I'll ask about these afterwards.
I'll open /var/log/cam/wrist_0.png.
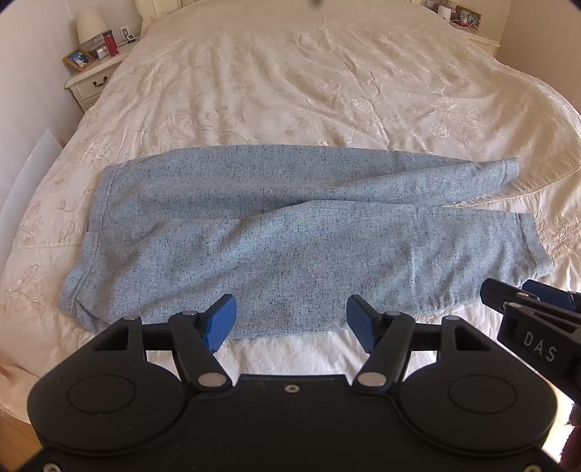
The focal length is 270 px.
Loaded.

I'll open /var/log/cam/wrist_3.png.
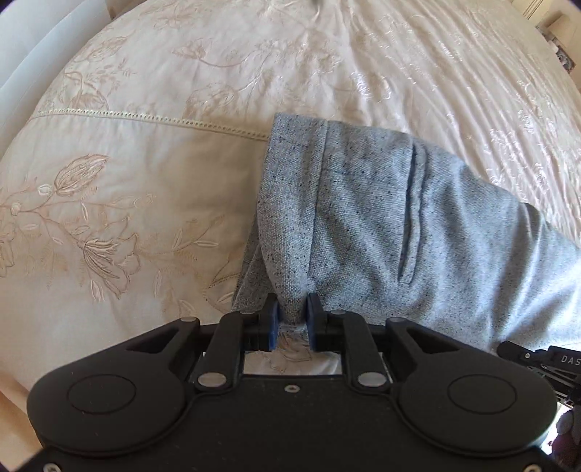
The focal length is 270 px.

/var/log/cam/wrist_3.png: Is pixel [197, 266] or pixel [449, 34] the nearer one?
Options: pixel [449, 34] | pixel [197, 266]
pixel [197, 266]

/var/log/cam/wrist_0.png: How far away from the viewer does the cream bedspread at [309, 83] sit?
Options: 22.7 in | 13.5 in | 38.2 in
22.7 in

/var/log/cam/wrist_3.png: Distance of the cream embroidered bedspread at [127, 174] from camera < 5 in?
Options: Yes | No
No

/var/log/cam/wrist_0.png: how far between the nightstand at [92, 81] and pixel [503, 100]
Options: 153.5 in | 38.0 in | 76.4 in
76.4 in

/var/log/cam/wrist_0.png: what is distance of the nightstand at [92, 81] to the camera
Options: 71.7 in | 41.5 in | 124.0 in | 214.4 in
41.5 in

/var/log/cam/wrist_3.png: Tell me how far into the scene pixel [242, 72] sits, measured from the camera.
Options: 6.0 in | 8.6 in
8.6 in

